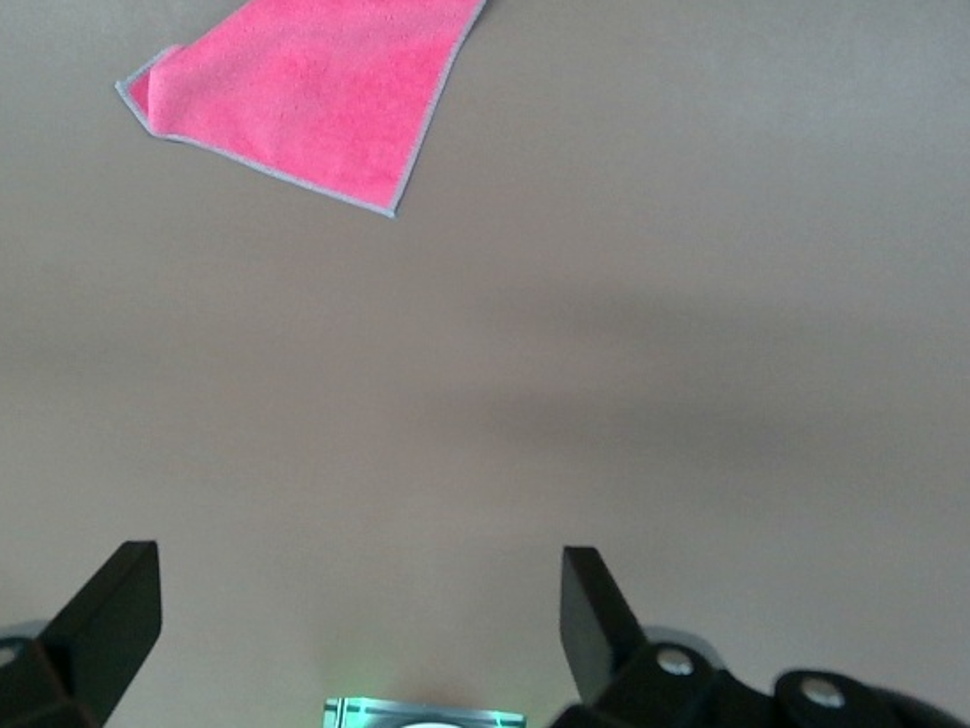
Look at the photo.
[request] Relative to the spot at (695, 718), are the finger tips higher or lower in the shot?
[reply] higher
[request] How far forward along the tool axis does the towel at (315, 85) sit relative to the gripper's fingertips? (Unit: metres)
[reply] 0.356 m
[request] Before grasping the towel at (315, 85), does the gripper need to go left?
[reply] yep
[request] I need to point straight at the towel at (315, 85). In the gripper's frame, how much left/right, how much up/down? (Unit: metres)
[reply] left 0.056 m; up 0.183 m
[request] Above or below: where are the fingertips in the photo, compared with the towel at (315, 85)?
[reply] below
